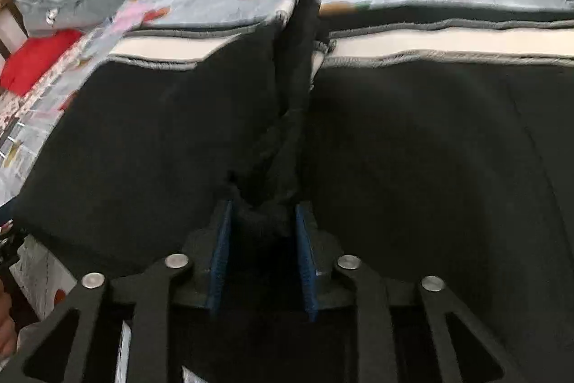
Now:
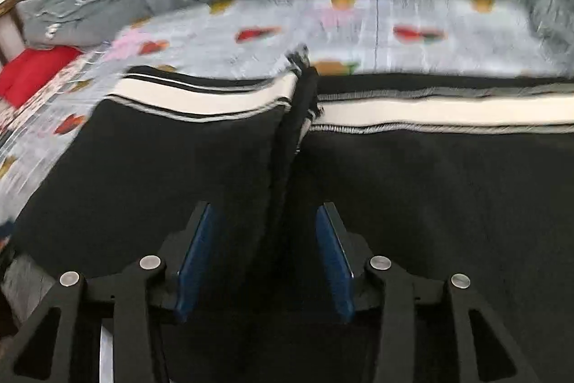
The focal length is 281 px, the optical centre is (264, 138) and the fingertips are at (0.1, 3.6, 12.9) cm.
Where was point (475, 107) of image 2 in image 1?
[496, 38]
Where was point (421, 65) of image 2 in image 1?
[434, 0]
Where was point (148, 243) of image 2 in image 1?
[153, 208]
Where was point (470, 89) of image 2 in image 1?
[489, 21]
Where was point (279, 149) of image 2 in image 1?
[287, 76]
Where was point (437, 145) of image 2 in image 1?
[463, 77]
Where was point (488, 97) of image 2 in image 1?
[508, 29]
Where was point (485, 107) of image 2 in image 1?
[507, 38]
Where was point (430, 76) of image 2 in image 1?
[446, 9]
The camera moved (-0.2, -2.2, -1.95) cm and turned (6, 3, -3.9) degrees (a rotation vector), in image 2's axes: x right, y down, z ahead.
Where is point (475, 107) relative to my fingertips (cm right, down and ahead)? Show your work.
Same point in image 1: (496, 38)
Lens distortion: too large to triangulate
Estimated depth: about 17.9 cm
Right of the camera: about 17.0 cm
Down from the camera: about -2.5 cm
Offset = (right, down, depth) - fingertips = (17.0, -2.5, 17.9) - (0.1, 3.6, 12.9) = (16.9, -6.1, 5.0) cm
Between the fingers? no
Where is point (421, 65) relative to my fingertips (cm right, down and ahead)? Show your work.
Same point in image 1: (434, 0)
Lens distortion: too large to triangulate
Estimated depth: about 26.6 cm
Right of the camera: about 17.1 cm
Down from the camera: about -8.0 cm
Offset = (right, down, depth) - fingertips = (17.1, -8.0, 26.6) - (0.1, 3.6, 12.9) = (17.0, -11.6, 13.7) cm
Between the fingers? no
